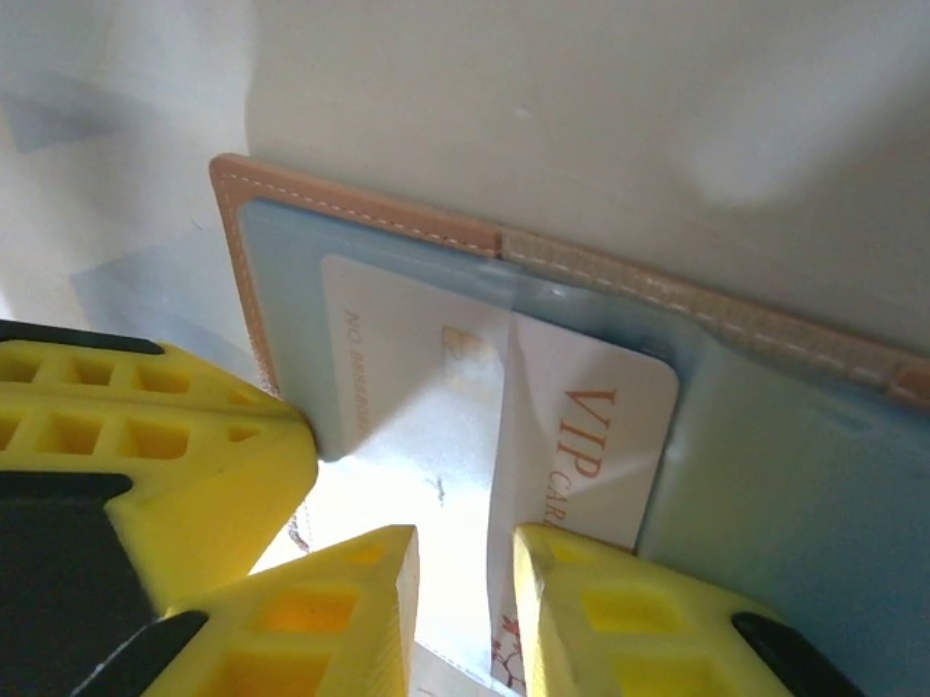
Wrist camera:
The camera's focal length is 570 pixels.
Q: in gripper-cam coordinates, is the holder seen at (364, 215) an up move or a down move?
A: Up.
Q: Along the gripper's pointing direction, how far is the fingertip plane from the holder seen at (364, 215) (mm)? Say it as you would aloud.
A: Fifteen millimetres.
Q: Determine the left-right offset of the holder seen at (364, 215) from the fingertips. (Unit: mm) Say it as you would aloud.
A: Left by sixteen millimetres.
